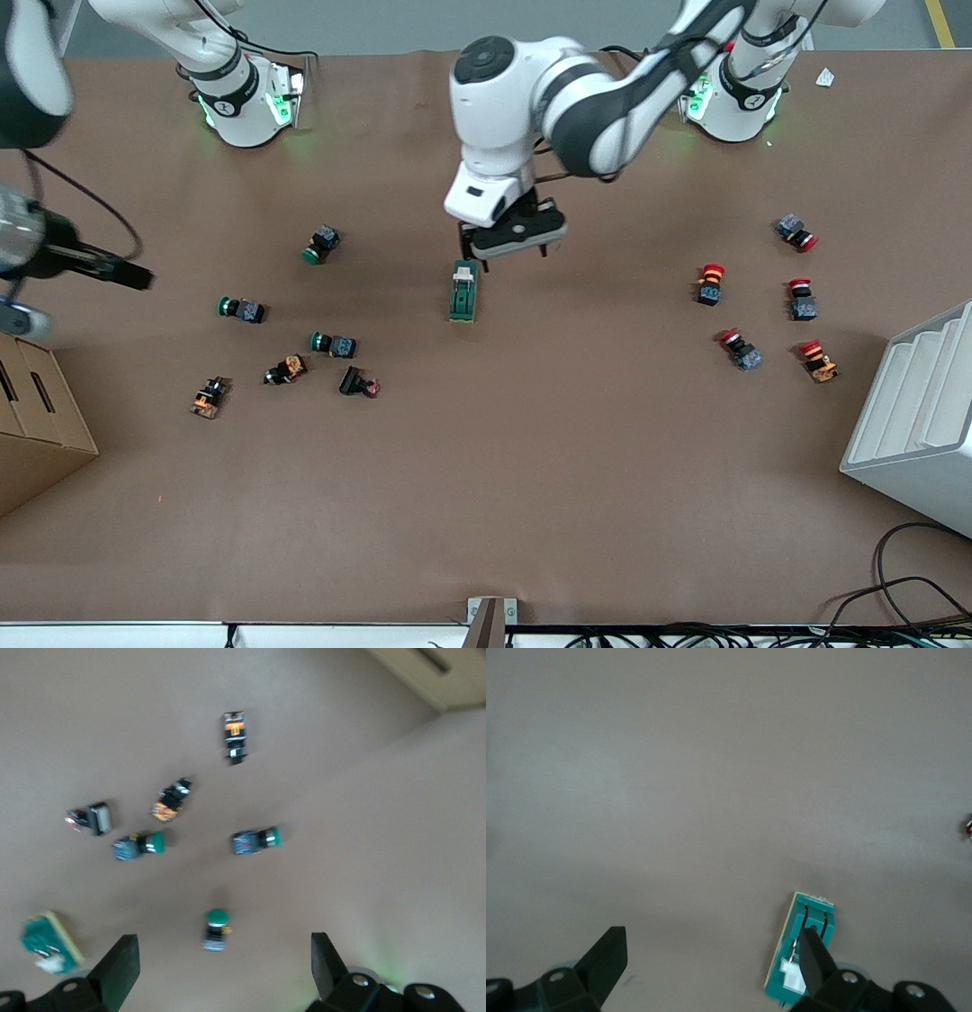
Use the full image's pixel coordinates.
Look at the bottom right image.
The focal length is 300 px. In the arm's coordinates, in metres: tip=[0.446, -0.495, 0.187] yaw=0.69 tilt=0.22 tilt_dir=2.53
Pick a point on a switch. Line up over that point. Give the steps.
Switch: at (814, 917)
Going straight down, the gripper lands at: (733, 903)
Gap right in the image ≈ 0.088 m
Gap up in the image ≈ -0.011 m
Image right, in the arm's axes = (cos(yaw), sin(yaw)) = (cos(0.69), sin(0.69)) = (0.771, 0.637)
Image up, in the arm's axes = (-sin(yaw), cos(yaw)) = (-0.637, 0.771)
Move = gap right × image right + gap up × image up = 0.088 × (0.771, 0.637) + (-0.011) × (-0.637, 0.771) = (0.075, 0.048) m
New position = tip + move = (0.446, -0.495) + (0.075, 0.048) = (0.521, -0.447) m
Distance to move = √(0.075² + 0.048²) = 0.089 m
Lined up already (within 0.02 m)? 0.089 ≥ 0.02, so no
